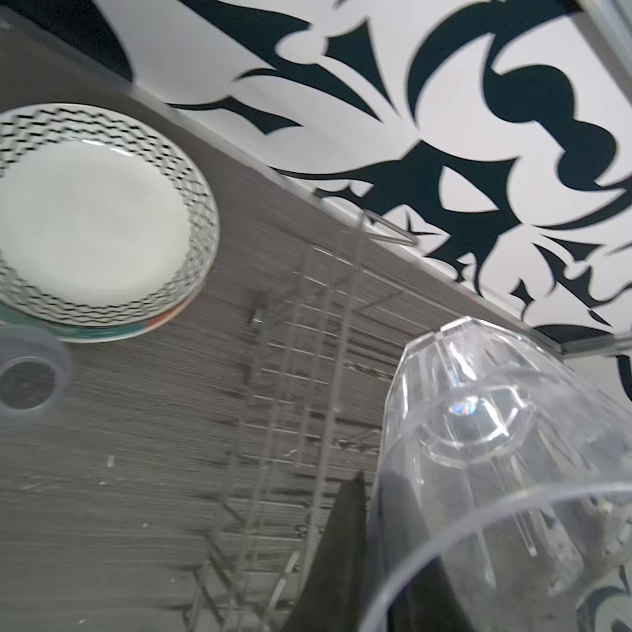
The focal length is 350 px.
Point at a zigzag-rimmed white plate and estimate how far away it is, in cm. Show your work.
Location: (77, 218)
Edges: (77, 105), (77, 325)
Size in the image = 325 - 105 = 220 px
Physical size ≈ 19.8 cm
Distance = focal length * physical size / size in the image = 350 * 19.8 / 220 = 31.5 cm
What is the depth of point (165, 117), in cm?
45.0
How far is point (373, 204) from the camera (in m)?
0.58
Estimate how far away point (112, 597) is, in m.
0.32
